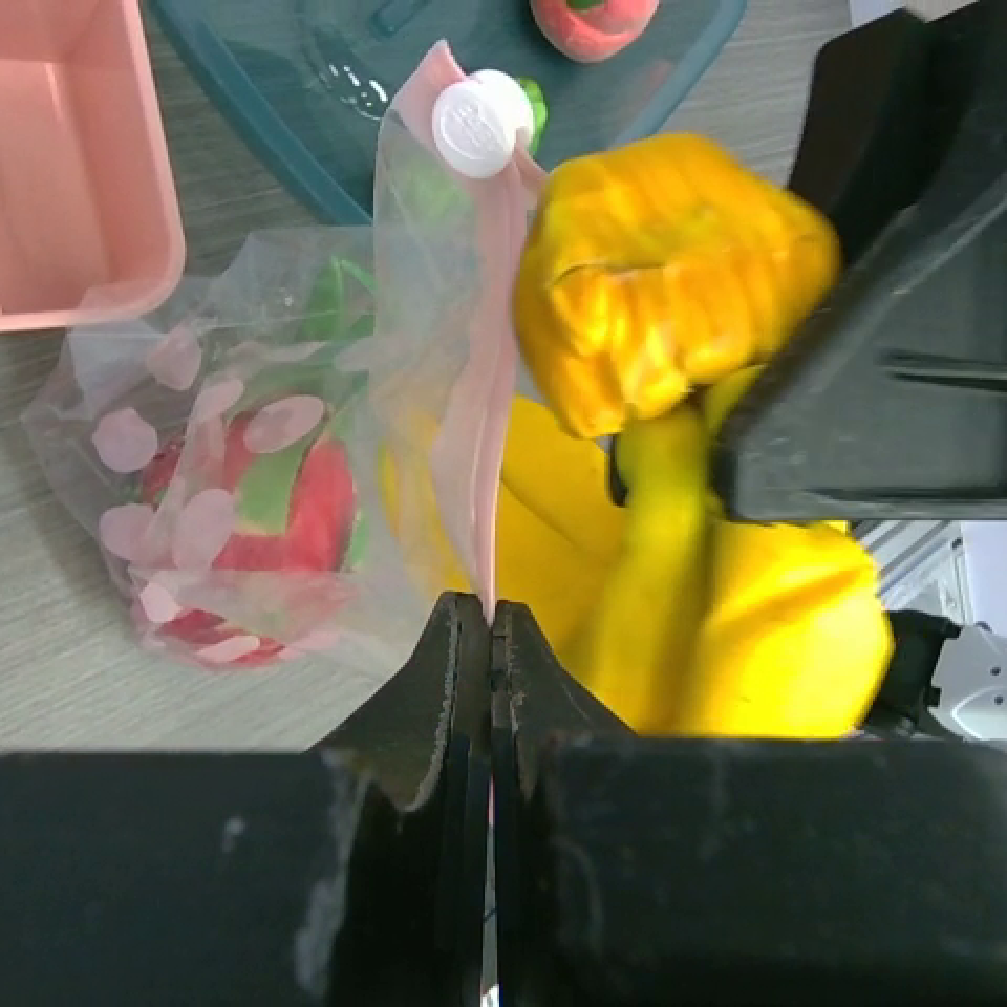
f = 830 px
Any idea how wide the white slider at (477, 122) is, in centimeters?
1.8 cm
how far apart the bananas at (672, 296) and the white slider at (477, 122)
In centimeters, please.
4.8 cm
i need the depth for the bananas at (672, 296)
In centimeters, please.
12.2 cm
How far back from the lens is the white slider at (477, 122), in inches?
5.5 in
